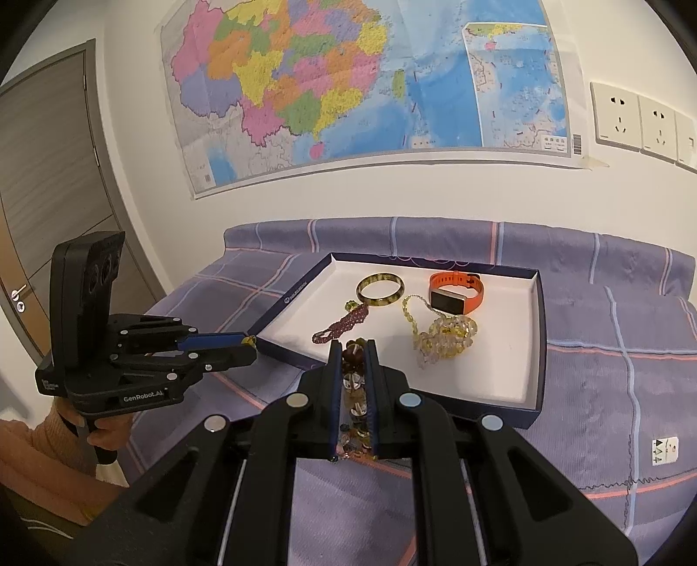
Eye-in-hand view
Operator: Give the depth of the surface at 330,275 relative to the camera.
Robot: Roughly 0.411 metres.
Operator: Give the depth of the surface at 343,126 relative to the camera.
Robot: Roughly 0.388 metres.
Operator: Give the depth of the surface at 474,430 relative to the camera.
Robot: Roughly 0.065 metres.
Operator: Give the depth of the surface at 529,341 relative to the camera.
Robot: Roughly 0.222 metres.
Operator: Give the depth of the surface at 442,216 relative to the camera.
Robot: Roughly 0.403 metres.
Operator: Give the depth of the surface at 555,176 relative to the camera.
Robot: Roughly 0.274 metres.
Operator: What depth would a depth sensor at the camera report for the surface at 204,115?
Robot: Roughly 0.506 metres.
